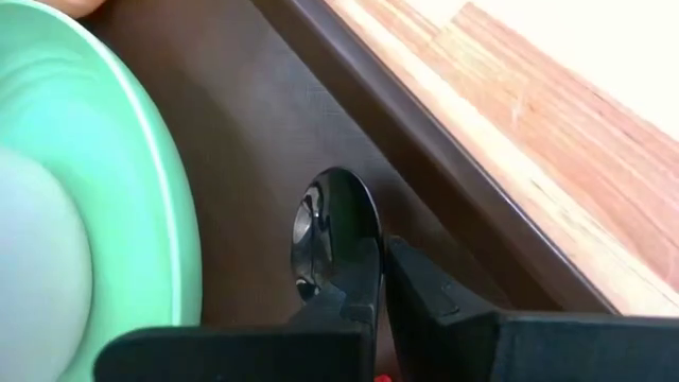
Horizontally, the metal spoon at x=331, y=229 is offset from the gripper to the left.
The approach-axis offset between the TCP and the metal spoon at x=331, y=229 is 1.5cm.
